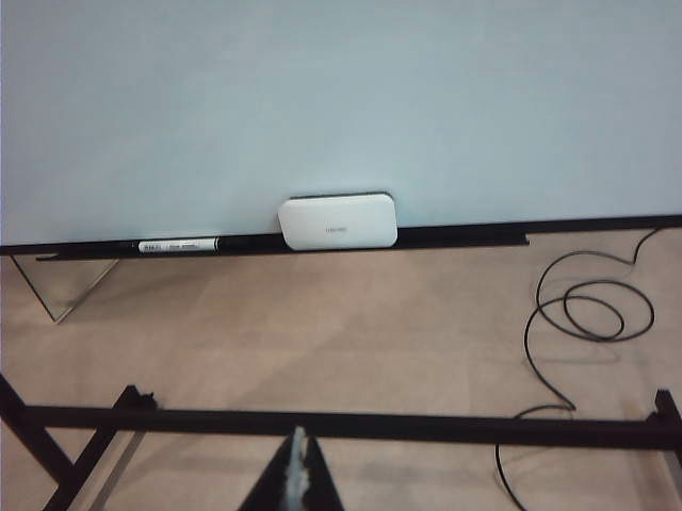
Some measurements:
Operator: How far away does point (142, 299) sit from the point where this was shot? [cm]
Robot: 178.3 cm.
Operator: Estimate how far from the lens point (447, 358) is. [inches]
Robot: 50.4 in.
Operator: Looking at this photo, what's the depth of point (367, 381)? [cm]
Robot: 126.3 cm.
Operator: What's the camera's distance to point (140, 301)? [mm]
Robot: 1772 mm.
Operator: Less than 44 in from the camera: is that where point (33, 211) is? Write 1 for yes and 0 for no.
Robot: 1
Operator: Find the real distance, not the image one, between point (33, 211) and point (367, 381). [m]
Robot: 0.873 m.
